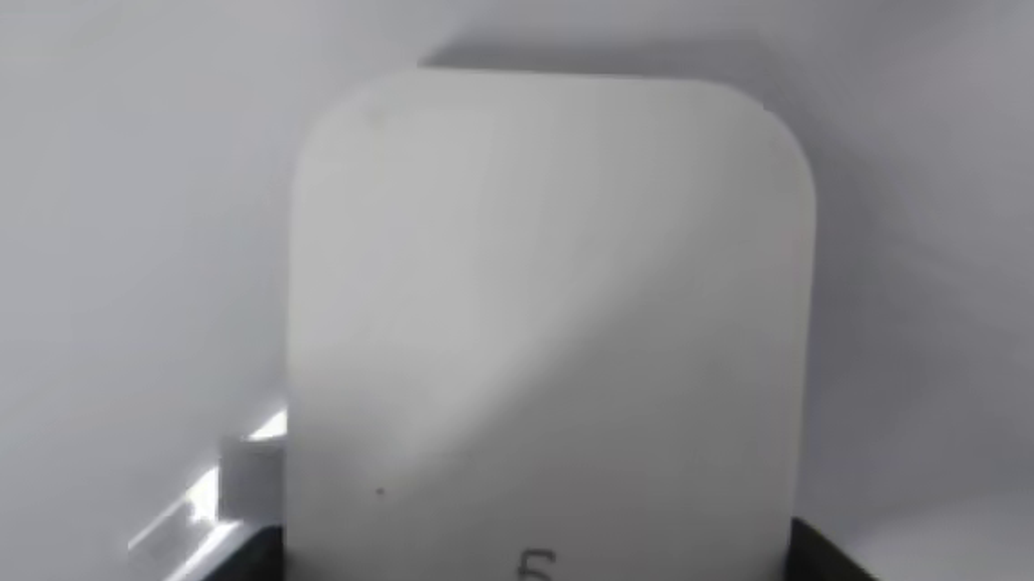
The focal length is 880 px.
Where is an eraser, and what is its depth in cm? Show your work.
Location: (542, 412)
Edges: (287, 464), (794, 472)
Size in the image = √((794 - 287)² + (472 - 464)²) = 507 px
True size ≈ 6.0 cm
Distance = focal length · true size / size in the image = 880 · 6.0 / 507 = 10.4 cm
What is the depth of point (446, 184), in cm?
10.1
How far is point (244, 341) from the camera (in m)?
0.15
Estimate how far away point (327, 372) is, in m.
0.10
